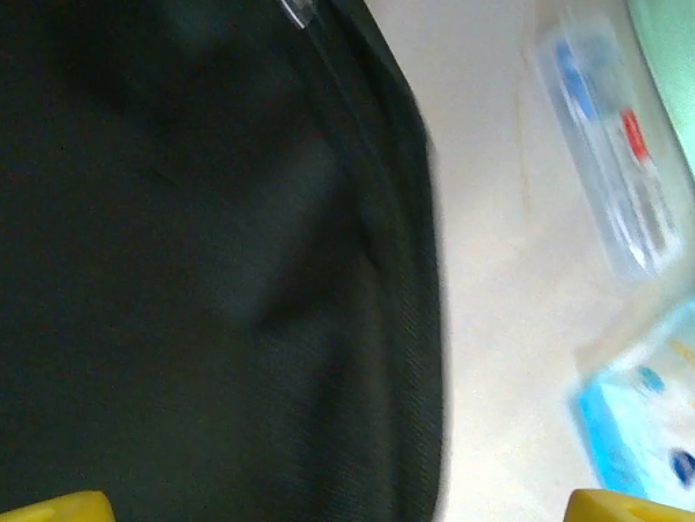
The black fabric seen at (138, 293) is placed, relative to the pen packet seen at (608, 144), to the left in this shot.
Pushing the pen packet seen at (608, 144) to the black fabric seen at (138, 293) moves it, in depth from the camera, closer
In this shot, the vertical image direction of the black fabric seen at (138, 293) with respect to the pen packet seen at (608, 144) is down.
